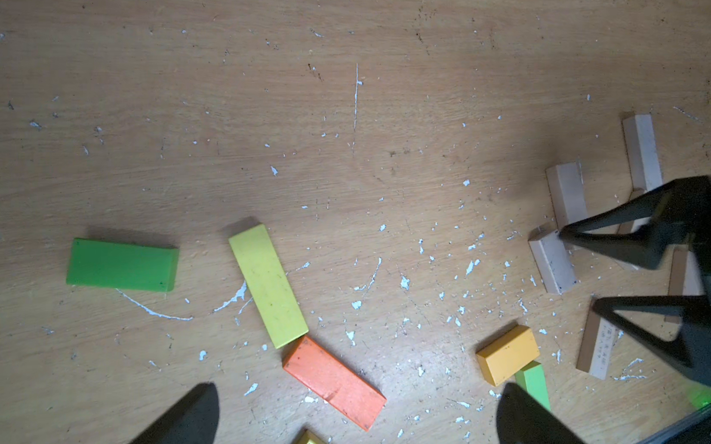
camera-to-pixel (300, 19) distance (centimeters): 26.7
pixel (278, 114)–pixel (657, 2) distance (centimeters): 55.4
pixel (155, 326) camera depth (centimeters): 21.0
closer to viewer pixel (283, 65) vs pixel (657, 2): pixel (283, 65)
pixel (278, 114) z distance from camera (centimeters): 25.3
line length pixel (12, 435) to pixel (279, 141) (centimeters): 26.0
